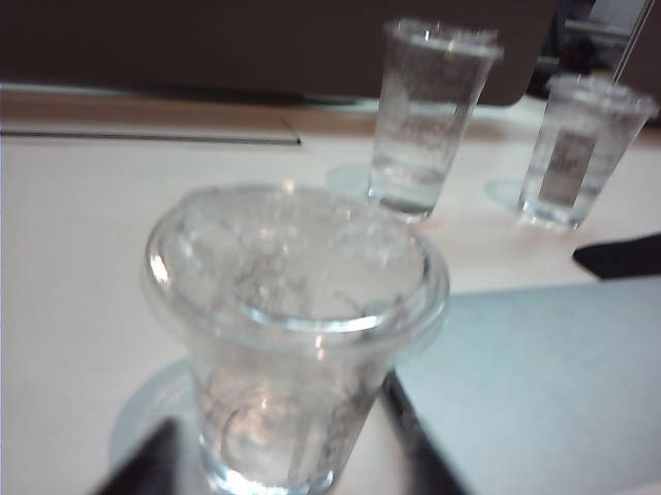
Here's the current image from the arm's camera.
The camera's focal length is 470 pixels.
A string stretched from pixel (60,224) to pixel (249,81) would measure 36.2 cm.
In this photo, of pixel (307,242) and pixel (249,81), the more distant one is pixel (249,81).
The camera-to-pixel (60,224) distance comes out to 33.6 cm.
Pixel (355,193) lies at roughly 46.2 cm from the camera.
